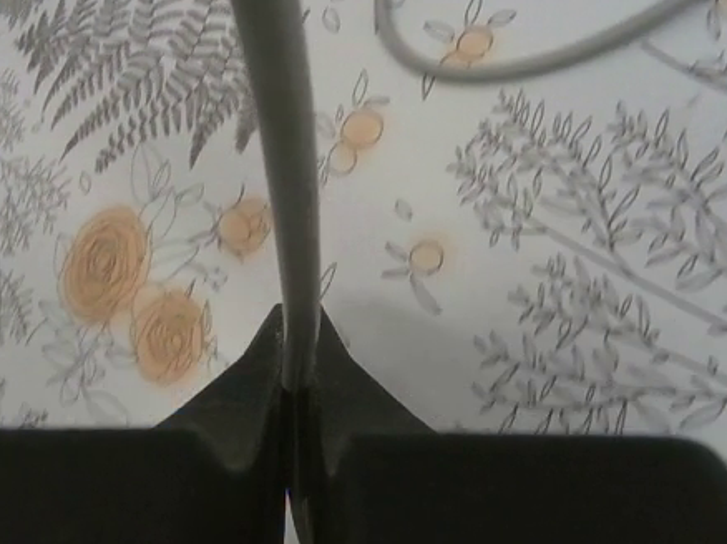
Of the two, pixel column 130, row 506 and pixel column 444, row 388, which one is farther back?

pixel column 444, row 388

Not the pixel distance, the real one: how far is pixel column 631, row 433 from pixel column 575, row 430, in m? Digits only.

0.01

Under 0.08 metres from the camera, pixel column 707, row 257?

no

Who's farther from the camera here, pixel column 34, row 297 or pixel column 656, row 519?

pixel column 34, row 297

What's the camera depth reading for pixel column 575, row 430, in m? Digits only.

0.14

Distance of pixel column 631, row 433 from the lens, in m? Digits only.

0.13

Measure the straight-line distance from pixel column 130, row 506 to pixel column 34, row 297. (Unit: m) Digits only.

0.22

